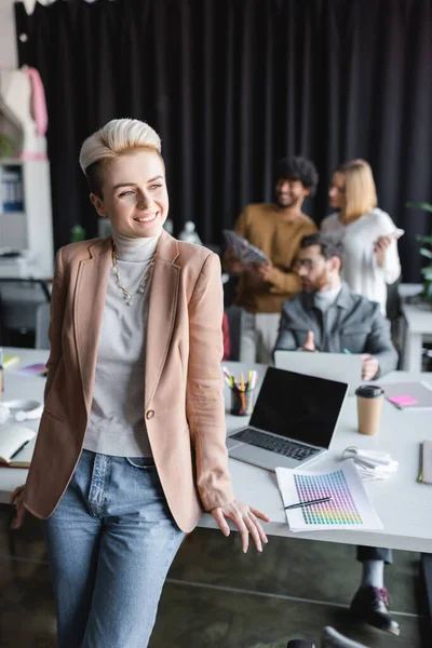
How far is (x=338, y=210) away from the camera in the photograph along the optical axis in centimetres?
448

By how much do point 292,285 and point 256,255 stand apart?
27cm

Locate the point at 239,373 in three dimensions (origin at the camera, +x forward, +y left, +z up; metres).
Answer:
(2.33, -0.09, -0.18)

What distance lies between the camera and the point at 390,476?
151 centimetres

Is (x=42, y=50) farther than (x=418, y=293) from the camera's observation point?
Yes

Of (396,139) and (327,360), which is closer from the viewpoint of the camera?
(327,360)

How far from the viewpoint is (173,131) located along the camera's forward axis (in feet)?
15.6

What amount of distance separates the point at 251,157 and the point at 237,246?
169 cm

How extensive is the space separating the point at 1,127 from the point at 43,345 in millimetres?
2891

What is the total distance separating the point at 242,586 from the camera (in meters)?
2.23

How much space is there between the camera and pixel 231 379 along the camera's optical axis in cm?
192

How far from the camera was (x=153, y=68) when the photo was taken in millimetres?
4672

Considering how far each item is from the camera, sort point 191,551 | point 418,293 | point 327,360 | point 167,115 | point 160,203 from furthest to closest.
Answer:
point 167,115 → point 418,293 → point 191,551 → point 327,360 → point 160,203

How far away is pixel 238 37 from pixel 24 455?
3.76 metres

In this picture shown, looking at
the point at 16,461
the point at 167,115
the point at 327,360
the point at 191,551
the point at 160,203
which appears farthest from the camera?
the point at 167,115

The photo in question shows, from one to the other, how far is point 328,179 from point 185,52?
140 centimetres

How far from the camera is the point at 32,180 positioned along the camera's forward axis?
5.00m

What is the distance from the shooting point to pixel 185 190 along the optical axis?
187 inches

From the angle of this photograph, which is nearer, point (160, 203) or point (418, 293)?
point (160, 203)

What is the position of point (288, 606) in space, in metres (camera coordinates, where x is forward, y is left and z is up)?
(2.11, -0.25, -0.95)

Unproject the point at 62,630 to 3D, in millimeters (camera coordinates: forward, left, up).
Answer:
(1243, 305, -606)

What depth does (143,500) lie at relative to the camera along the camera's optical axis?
1.20 m

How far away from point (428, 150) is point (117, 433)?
150 inches
